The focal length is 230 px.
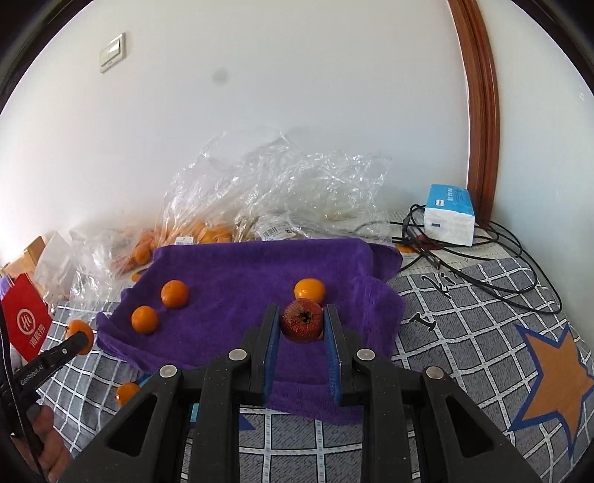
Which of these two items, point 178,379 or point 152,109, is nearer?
point 178,379

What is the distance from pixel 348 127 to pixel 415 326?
14.07 inches

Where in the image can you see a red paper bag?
(26, 319)

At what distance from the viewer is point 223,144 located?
1.281 feet

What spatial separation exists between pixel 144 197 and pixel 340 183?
0.444 m

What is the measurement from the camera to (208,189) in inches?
15.52

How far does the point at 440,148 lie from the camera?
389 millimetres

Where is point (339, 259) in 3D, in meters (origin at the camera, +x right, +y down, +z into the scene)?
(0.050, 0.009, 0.299)

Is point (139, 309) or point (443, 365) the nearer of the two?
point (443, 365)

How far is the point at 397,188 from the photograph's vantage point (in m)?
0.438

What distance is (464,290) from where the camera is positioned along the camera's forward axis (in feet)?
0.777

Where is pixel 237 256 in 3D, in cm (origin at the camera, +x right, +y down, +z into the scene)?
(-9.6, 0.6, 33.3)

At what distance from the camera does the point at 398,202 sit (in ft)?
1.481

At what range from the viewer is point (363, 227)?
14.29 inches

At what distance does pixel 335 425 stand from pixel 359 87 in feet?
1.618

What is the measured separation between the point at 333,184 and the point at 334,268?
0.476ft

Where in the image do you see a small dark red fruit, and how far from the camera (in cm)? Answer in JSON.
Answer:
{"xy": [302, 326], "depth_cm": 10.6}

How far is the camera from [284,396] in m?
0.149

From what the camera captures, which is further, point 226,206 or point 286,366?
point 226,206
